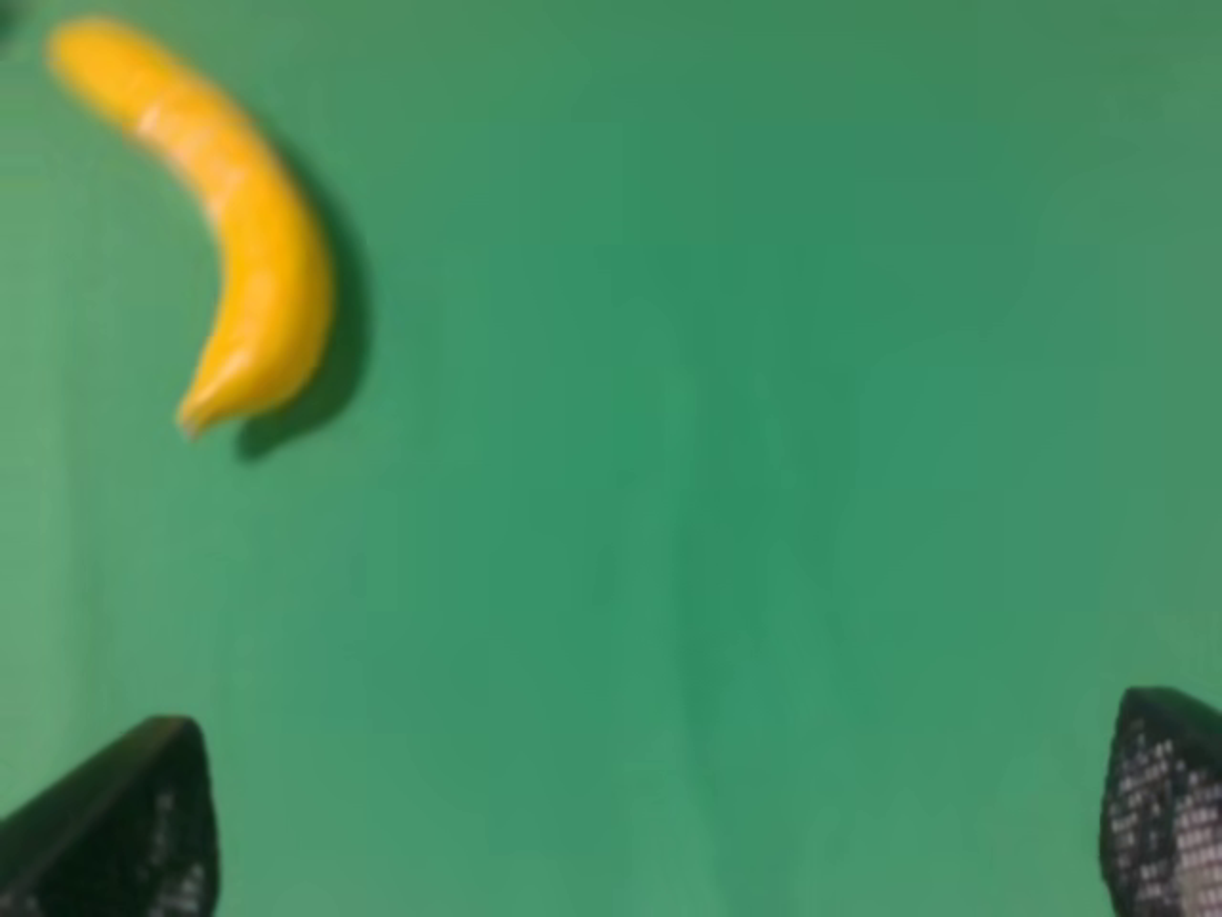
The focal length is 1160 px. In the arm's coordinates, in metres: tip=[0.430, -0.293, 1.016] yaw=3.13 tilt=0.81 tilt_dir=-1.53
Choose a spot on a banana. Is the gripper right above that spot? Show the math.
Banana: pixel (264, 344)
Where the gripper would land: (632, 900)
Error right in the image ≈ -0.122 m
Error up in the image ≈ 0.174 m
Image right, in the arm's axes = (cos(yaw), sin(yaw)) = (cos(3.13), sin(3.13)) = (-1.000, 0.012)
Image up, in the arm's axes = (-sin(yaw), cos(yaw)) = (-0.012, -1.000)
Move = error right · image right + error up · image up = -0.122 · (-1.000, 0.012) + 0.174 · (-0.012, -1.000) = (0.120, -0.175) m
Goal = tip + move = (0.430, -0.293) + (0.120, -0.175) = (0.550, -0.468) m
Distance to move = √(0.120² + (-0.175)²) = 0.212 m
Lined up (within 0.02 m)? 0.212 ≥ 0.02, so no
